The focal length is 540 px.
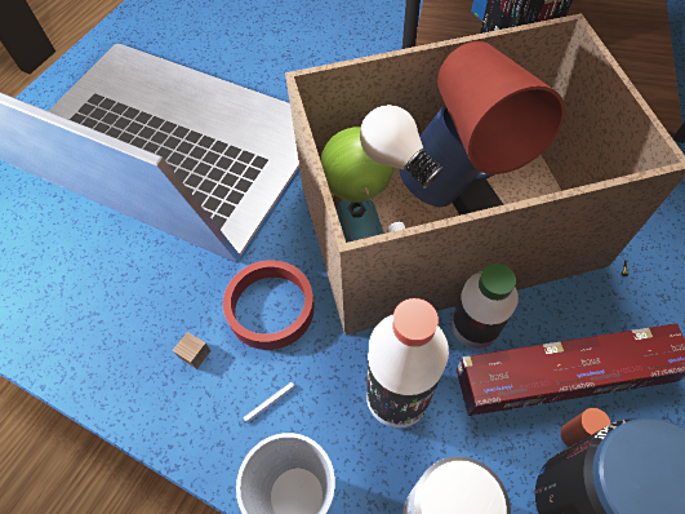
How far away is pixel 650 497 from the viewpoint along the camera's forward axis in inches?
13.56

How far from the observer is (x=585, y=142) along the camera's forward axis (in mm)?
573

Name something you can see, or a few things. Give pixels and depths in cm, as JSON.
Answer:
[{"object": "block", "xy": [191, 350], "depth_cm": 53.2}, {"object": "jar", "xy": [634, 492], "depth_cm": 34.6}, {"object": "laptop", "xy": [159, 116], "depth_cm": 70.2}, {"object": "bottle", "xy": [405, 363], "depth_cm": 38.3}]

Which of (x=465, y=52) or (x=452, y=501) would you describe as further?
(x=465, y=52)

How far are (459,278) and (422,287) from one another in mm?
37

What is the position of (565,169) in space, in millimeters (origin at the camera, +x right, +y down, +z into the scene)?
(256, -100, 622)

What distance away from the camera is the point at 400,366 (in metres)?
0.386

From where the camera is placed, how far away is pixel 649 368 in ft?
1.620

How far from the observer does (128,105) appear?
2.342 feet

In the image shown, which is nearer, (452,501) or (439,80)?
(452,501)

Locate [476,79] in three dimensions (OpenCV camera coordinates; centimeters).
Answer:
(11.6, -15.3, 47.1)

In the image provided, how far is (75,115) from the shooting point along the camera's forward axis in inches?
27.79

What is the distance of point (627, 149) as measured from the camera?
50.9 centimetres

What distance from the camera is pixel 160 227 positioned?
61.8cm

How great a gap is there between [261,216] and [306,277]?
9.0cm

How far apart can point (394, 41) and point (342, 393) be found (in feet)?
1.672

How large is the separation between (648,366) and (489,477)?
8.76 inches
